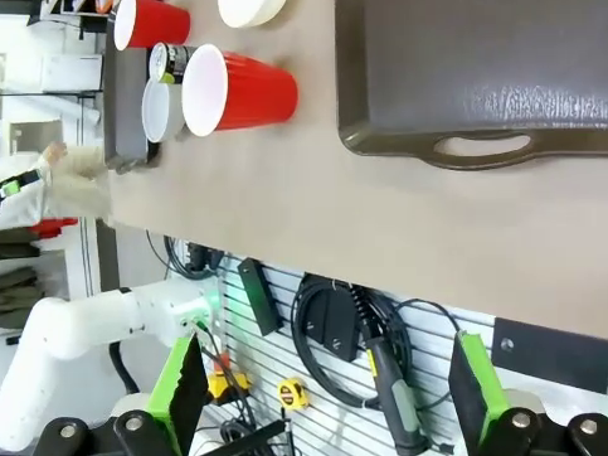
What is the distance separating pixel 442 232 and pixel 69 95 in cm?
390.4

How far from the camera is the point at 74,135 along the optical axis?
3572 mm

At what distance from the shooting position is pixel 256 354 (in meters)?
0.914

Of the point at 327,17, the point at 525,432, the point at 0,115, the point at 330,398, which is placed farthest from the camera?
the point at 0,115

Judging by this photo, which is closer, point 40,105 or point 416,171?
point 416,171

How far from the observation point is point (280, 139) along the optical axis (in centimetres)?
54.5

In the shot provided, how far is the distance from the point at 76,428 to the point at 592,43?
0.355 metres

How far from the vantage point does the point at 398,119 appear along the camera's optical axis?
40.6 centimetres

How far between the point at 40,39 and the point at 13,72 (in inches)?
14.34

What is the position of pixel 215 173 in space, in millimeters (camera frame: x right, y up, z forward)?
(-132, 81, 670)

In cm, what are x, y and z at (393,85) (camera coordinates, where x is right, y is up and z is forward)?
(8.2, 13.2, 40.4)

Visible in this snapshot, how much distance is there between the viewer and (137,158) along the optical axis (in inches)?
34.07

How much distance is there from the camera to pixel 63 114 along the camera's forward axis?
3.466 m

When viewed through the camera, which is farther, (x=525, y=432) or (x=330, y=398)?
(x=330, y=398)

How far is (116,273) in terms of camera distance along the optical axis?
12.813ft

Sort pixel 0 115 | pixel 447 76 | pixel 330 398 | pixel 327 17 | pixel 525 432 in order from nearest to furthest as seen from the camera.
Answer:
pixel 525 432, pixel 447 76, pixel 327 17, pixel 330 398, pixel 0 115

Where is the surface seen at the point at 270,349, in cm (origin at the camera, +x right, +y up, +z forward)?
(-6.8, -23.9, 87.6)

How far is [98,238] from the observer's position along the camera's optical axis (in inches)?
148.39

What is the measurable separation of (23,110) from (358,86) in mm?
3816

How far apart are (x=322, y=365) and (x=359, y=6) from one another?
0.568m

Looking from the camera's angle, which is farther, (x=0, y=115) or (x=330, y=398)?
(x=0, y=115)

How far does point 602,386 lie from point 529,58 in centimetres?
34.5

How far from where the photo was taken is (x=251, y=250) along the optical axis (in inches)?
24.39
